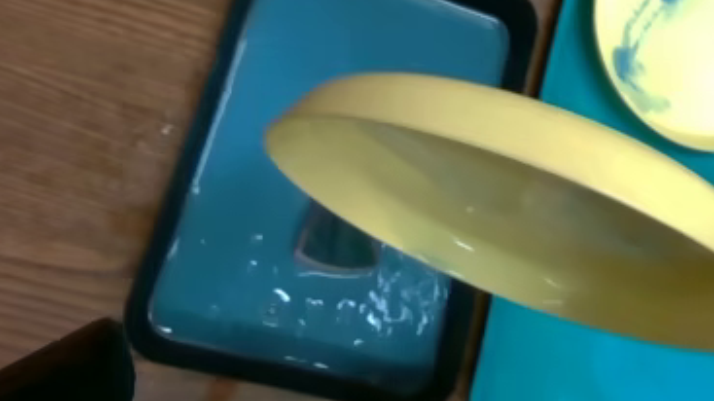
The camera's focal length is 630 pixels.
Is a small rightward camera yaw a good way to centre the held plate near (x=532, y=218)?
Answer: Yes
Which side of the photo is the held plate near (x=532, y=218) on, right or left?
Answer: Right
